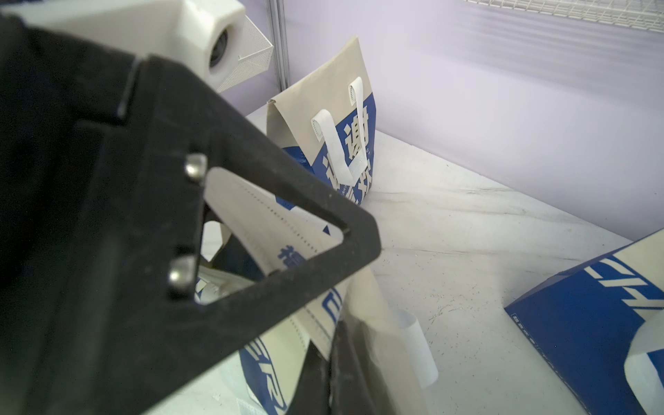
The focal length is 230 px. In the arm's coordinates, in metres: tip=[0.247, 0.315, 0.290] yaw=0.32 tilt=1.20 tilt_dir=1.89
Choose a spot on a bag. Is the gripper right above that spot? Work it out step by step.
Bag: at (316, 127)
Where the gripper would land: (329, 335)
Gap right in the image ≈ -0.017 m
Gap up in the image ≈ 0.230 m
Image right, in the arm's axes = (cos(yaw), sin(yaw)) = (cos(0.32), sin(0.32)) = (0.949, 0.315)
Image up, in the arm's axes = (-sin(yaw), cos(yaw)) = (-0.315, 0.949)
Move = gap right * image right + gap up * image up = -0.017 * (0.949, 0.315) + 0.230 * (-0.315, 0.949) = (-0.089, 0.213) m
New position = tip + move = (0.247, 0.315) + (-0.089, 0.213) = (0.158, 0.528) m
Distance to move = sqrt((-0.089)^2 + 0.213^2) = 0.231 m
Lined up (within 0.02 m)? 0.231 >= 0.02, so no
